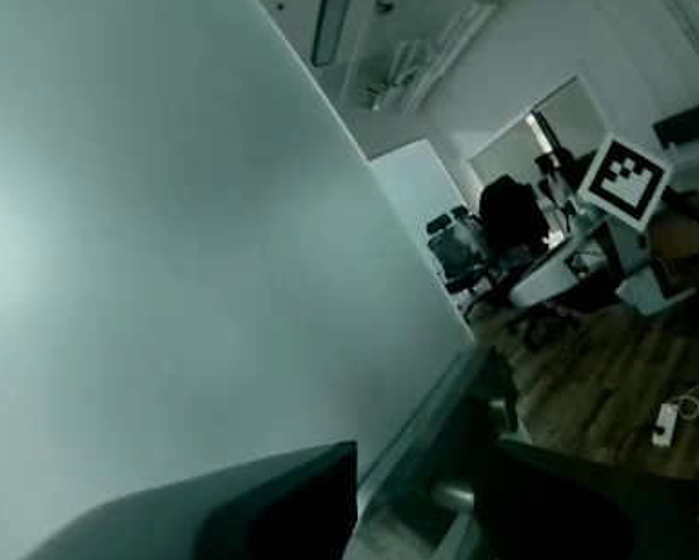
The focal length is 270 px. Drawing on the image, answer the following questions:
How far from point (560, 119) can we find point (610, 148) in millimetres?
3241

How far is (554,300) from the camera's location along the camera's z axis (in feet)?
0.791

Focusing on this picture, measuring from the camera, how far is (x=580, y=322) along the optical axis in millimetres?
1417

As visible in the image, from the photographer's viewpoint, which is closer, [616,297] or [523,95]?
[616,297]

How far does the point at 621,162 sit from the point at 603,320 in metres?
1.856

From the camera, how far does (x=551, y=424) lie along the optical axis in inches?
38.49

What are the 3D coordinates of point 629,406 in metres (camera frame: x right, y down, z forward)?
(1.209, 0.545, 0.724)

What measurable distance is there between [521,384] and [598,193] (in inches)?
64.64

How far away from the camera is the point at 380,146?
11.745ft

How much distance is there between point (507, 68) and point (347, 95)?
213.0 cm

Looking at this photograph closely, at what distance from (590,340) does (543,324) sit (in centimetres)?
51.0

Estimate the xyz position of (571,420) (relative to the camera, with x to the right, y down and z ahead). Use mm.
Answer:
(1025, 665, 909)

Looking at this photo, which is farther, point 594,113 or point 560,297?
point 594,113

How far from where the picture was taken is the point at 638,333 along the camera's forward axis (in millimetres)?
987

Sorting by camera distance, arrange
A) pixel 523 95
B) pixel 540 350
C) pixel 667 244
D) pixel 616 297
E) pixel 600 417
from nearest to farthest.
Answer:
pixel 667 244
pixel 616 297
pixel 600 417
pixel 540 350
pixel 523 95

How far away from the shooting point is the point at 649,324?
96.7cm

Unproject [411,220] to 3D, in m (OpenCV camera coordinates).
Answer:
(0.770, -0.770, 3.429)

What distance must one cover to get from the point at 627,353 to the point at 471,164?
3454 millimetres

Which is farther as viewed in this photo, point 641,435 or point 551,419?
point 551,419

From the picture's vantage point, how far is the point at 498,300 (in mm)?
1856

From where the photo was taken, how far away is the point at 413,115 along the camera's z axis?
146.52 inches

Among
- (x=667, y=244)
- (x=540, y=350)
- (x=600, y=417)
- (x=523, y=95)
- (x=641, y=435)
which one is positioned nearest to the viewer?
(x=667, y=244)

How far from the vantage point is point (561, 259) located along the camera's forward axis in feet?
0.670
